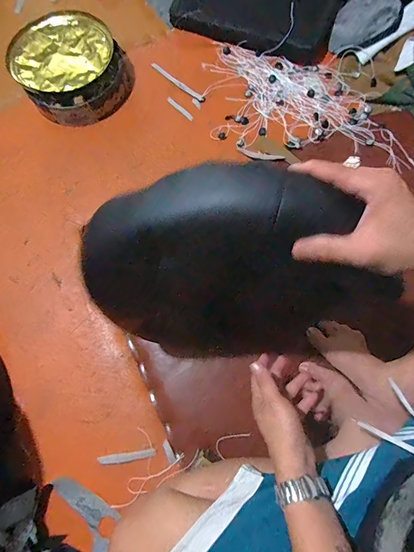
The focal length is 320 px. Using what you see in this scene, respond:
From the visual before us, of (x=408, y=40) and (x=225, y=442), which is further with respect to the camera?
(x=408, y=40)

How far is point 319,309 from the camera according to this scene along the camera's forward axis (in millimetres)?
652

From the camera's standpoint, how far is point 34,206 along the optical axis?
0.77 meters

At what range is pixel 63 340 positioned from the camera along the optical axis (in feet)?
2.23

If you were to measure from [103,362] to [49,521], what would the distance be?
0.28 m

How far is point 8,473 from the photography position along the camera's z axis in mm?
593

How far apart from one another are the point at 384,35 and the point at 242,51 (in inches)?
13.84

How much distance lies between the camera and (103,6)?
3.016ft

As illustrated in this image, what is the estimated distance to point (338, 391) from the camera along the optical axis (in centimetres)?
60.0

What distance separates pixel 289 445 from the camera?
391 millimetres

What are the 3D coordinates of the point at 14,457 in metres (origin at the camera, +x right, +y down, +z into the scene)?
(-0.348, 0.328, 0.607)

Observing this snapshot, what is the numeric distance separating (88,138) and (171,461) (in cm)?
76.2

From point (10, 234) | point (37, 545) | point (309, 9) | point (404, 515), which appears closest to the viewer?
point (404, 515)

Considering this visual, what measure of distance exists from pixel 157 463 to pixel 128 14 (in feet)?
3.75

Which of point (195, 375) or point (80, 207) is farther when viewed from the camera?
point (80, 207)

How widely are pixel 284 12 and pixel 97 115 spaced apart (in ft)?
1.92

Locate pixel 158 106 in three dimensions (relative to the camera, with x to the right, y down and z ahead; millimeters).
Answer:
(-124, -438, 826)

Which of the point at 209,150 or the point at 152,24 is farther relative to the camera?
the point at 152,24

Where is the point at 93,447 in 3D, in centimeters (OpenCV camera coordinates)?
(-21.4, 32.1, 62.6)

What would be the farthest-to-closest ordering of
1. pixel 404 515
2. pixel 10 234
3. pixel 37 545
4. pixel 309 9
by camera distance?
pixel 309 9, pixel 10 234, pixel 37 545, pixel 404 515

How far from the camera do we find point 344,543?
341mm

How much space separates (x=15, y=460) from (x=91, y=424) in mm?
137

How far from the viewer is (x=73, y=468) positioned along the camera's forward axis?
0.61m
